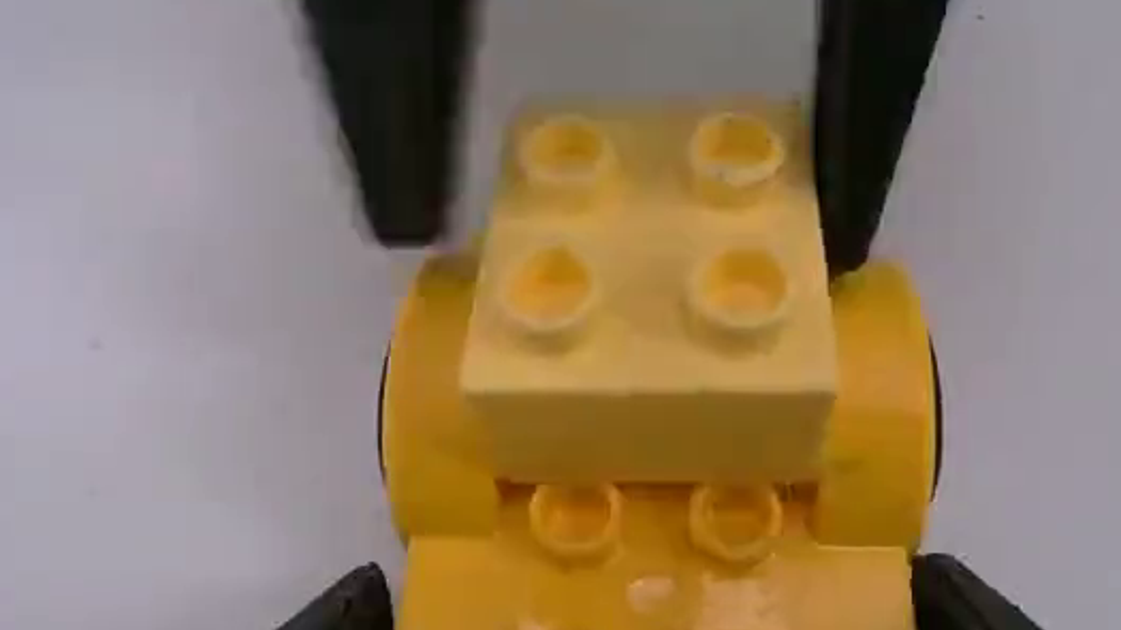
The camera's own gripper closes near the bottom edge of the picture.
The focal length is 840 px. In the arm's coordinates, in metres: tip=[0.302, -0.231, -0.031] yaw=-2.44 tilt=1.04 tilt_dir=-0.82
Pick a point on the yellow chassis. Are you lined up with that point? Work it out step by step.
Yellow chassis: at (652, 607)
Where the gripper would land if lowered straight down: (652, 607)
Gap right in the picture ≈ 0.002 m
Gap up in the picture ≈ -0.003 m
Picture right, in the arm's axes = (cos(yaw), sin(yaw)) = (cos(-2.44), sin(-2.44)) = (-0.764, -0.645)
Picture up, in the arm's axes = (-sin(yaw), cos(yaw)) = (0.645, -0.764)
Move = gap right · picture right + gap up · picture up = 0.002 · (-0.764, -0.645) + (-0.003) · (0.645, -0.764) = (-0.003, 0.001) m
Target = tip + move = (0.302, -0.231) + (-0.003, 0.001) = (0.299, -0.230) m
Distance to move = √((-0.003)² + 0.001²) = 0.003 m
Lined up (within 0.02 m)? 0.003 < 0.02, so yes
